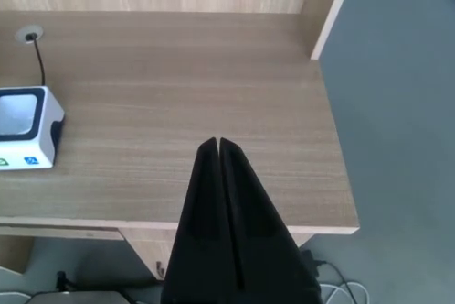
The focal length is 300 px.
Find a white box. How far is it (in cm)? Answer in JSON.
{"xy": [23, 117], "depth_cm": 43.2}
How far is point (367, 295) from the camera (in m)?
1.050
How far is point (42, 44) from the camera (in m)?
0.607
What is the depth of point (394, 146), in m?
1.354
